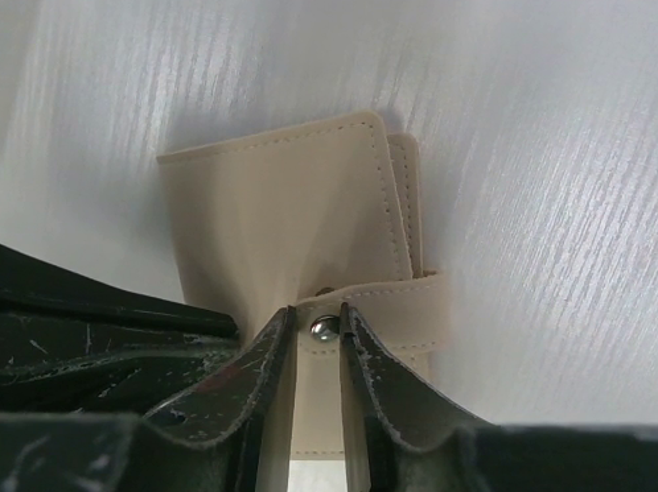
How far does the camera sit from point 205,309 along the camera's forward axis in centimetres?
16.7

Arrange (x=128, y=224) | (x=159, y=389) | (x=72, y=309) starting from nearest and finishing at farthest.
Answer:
(x=72, y=309) → (x=159, y=389) → (x=128, y=224)

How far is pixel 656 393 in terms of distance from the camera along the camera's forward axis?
0.147 m

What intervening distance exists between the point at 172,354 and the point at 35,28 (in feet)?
0.401

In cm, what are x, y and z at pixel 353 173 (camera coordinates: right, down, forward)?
(0.7, -2.0, 14.2)

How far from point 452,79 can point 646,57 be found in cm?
4.8

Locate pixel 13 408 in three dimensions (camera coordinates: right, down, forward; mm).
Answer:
(-70, 36, 114)

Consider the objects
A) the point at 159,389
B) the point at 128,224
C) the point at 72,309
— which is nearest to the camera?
the point at 72,309

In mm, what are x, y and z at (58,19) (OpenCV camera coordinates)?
(-89, -75, 170)

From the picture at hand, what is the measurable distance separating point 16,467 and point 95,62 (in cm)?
16.8

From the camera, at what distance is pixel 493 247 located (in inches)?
5.90

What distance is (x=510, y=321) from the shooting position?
15.3cm

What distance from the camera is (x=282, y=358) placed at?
10.4 centimetres

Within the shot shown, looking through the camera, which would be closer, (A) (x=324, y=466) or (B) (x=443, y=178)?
(B) (x=443, y=178)

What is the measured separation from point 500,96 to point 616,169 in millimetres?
36

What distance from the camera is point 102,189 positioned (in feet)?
0.591

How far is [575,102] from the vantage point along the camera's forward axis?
136mm

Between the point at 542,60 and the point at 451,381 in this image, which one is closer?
the point at 542,60

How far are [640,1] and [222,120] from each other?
0.118 metres

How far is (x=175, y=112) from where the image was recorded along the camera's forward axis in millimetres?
167

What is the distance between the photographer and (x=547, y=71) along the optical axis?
0.136 meters

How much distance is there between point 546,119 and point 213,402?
0.113 meters
